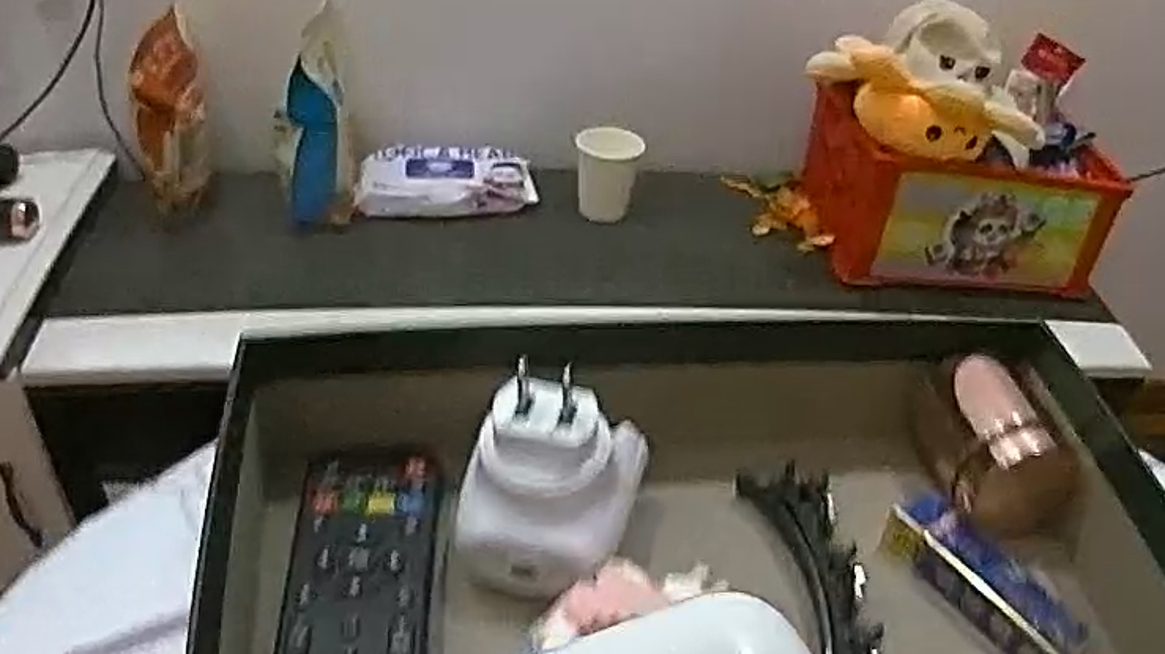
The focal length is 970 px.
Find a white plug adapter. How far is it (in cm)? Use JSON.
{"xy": [546, 494], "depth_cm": 26.4}
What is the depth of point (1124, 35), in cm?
110.8
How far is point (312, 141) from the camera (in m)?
0.888
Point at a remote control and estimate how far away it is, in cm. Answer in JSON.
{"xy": [357, 627], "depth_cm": 25.1}
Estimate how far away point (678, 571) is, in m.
0.303
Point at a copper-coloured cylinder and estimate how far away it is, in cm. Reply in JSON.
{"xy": [995, 446], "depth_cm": 31.1}
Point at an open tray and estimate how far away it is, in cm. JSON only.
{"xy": [215, 612], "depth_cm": 21.8}
